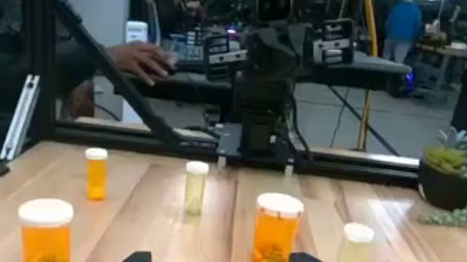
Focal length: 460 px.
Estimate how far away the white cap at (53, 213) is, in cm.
36.6
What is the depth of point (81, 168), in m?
0.67
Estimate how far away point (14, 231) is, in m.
0.48
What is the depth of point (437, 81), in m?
4.25
